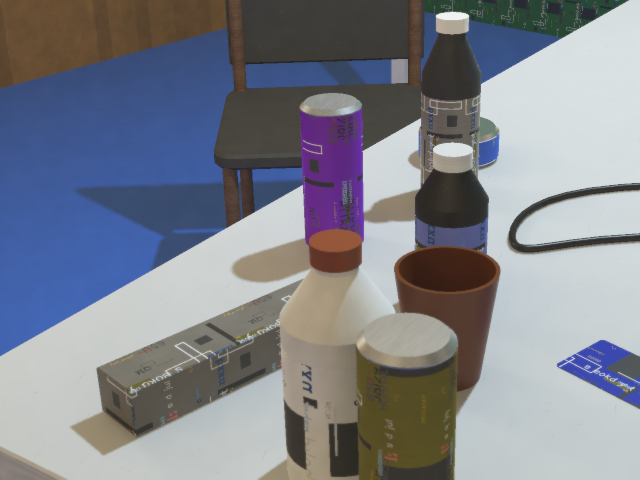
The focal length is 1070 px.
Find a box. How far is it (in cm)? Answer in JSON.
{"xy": [194, 365], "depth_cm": 72.4}
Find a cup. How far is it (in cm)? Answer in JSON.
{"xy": [452, 306], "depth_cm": 70.6}
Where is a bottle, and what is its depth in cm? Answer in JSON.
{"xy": [450, 92], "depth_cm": 98.7}
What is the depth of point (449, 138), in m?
1.007
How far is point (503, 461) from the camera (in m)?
0.675
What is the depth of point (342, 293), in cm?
60.0
